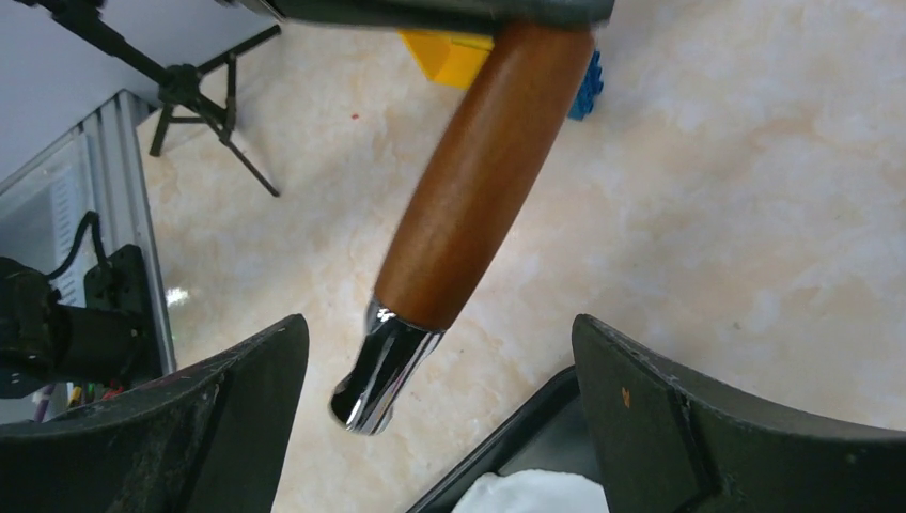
- How far back from the lens is the brown wooden handle? A rough figure will do. Use a full sentence.
- Looking through the camera, the brown wooden handle is about 101 mm away.
- How much jaw opening does the brown wooden handle require? A rough figure will do. Use a full sentence.
- The breadth of the brown wooden handle is about 23 mm.
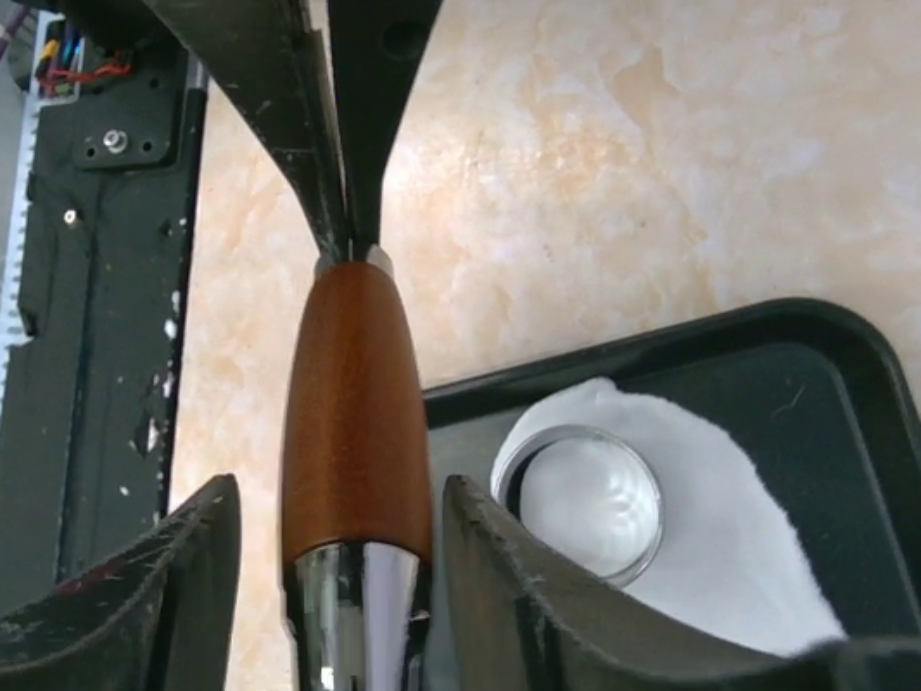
- How far back from the lens is the black tray? A rough figure will do. Use a full sentence.
- Looking through the camera, the black tray is about 325 mm away.
